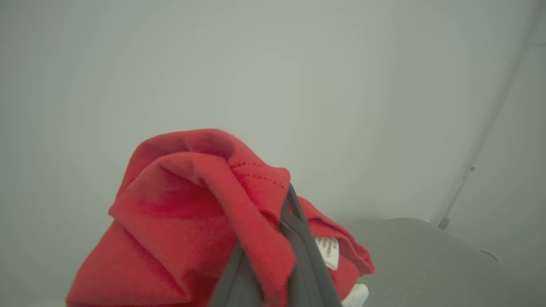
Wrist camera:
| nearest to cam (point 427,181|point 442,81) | point 442,81 |
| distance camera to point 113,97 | 41.5 centimeters |
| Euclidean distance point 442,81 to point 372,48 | 32.6 centimeters |
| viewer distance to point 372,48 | 57.9 centimeters |
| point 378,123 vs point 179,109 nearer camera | point 179,109 |
